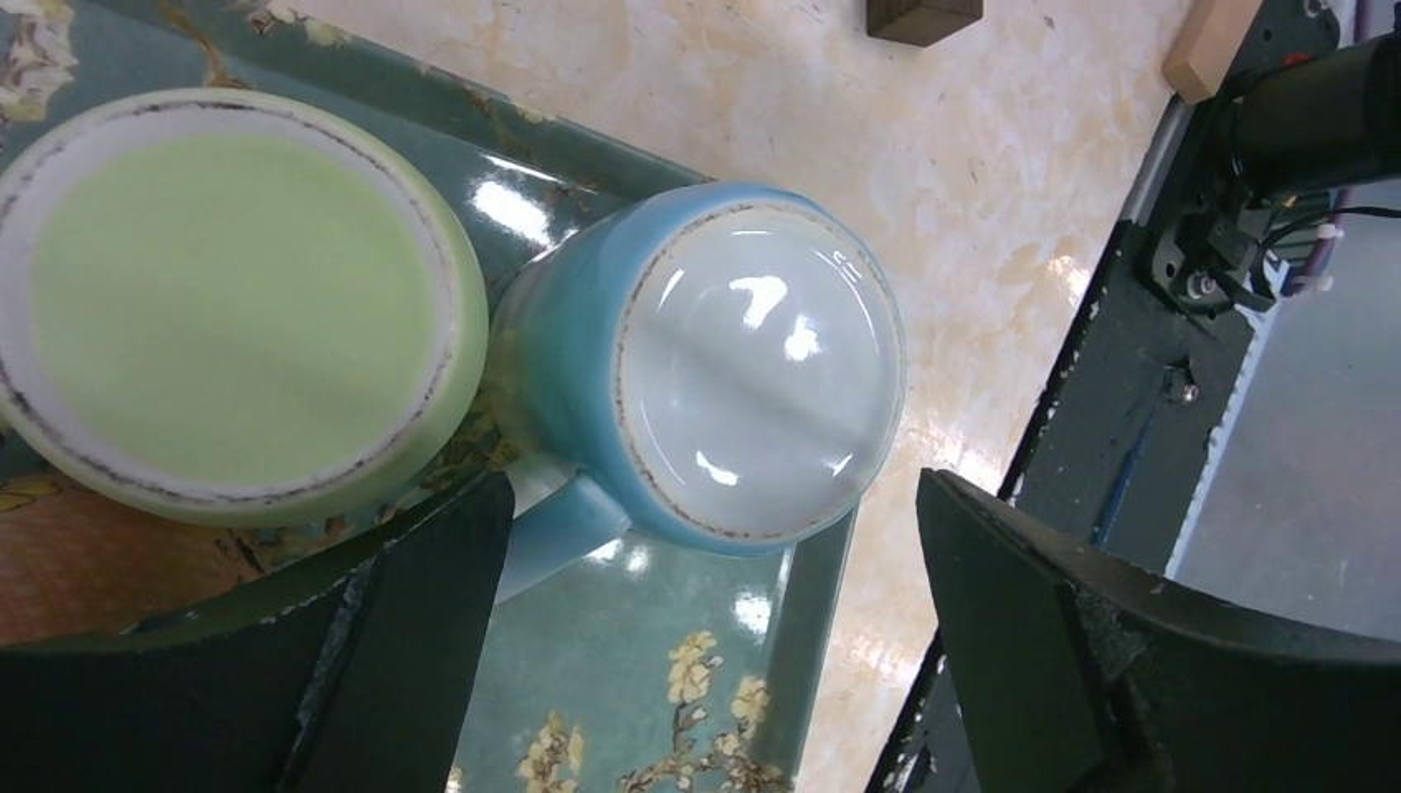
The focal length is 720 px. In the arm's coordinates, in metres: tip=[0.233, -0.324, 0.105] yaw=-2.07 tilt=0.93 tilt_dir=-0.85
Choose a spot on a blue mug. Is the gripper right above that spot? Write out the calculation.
Blue mug: at (698, 354)
Going straight down, the gripper lands at: (712, 489)
Error right in the image ≈ -0.005 m
Error up in the image ≈ 0.028 m
Image right, in the arm's axes = (cos(yaw), sin(yaw)) = (cos(-2.07), sin(-2.07)) = (-0.479, -0.878)
Image up, in the arm's axes = (-sin(yaw), cos(yaw)) = (0.878, -0.479)
Move = error right × image right + error up × image up = -0.005 × (-0.479, -0.878) + 0.028 × (0.878, -0.479) = (0.027, -0.009) m
Goal = tip + move = (0.233, -0.324) + (0.027, -0.009) = (0.260, -0.333) m
Distance to move = √(0.027² + (-0.009)²) = 0.028 m
Lined up (within 0.02 m)? 0.028 ≥ 0.02, so no
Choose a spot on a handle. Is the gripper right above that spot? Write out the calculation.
Handle: at (575, 521)
Going straight down, the gripper lands at: (712, 489)
Error right in the image ≈ -0.028 m
Error up in the image ≈ -0.004 m
Image right, in the arm's axes = (cos(yaw), sin(yaw)) = (cos(-2.07), sin(-2.07)) = (-0.479, -0.878)
Image up, in the arm's axes = (-sin(yaw), cos(yaw)) = (0.878, -0.479)
Move = error right × image right + error up × image up = -0.028 × (-0.479, -0.878) + (-0.004) × (0.878, -0.479) = (0.010, 0.027) m
Goal = tip + move = (0.233, -0.324) + (0.010, 0.027) = (0.243, -0.297) m
Distance to move = √(0.010² + 0.027²) = 0.029 m
Lined up (within 0.02 m)? 0.029 ≥ 0.02, so no
